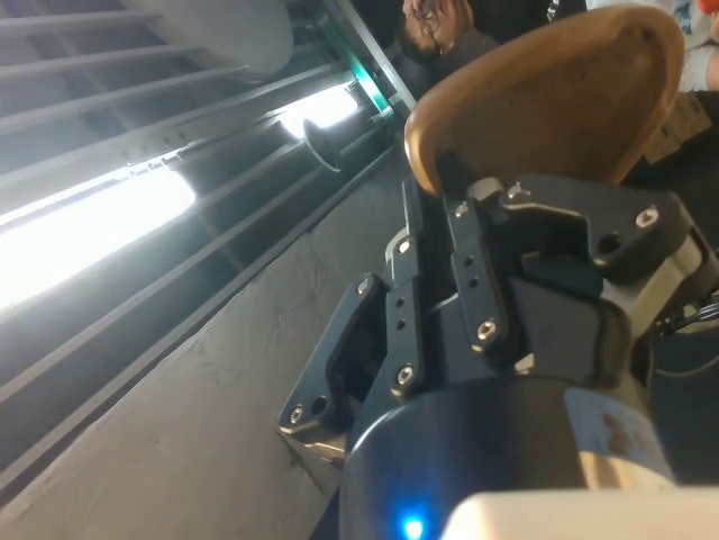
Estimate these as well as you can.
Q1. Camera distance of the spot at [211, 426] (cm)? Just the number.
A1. 196.4

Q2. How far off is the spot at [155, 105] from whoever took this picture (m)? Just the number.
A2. 2.629

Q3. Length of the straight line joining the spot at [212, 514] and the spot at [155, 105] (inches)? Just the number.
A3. 61.7

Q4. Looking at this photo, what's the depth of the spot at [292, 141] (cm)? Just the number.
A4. 318.4

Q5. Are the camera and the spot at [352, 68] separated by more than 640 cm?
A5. Nope.

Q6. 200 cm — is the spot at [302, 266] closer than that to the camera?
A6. Nope.

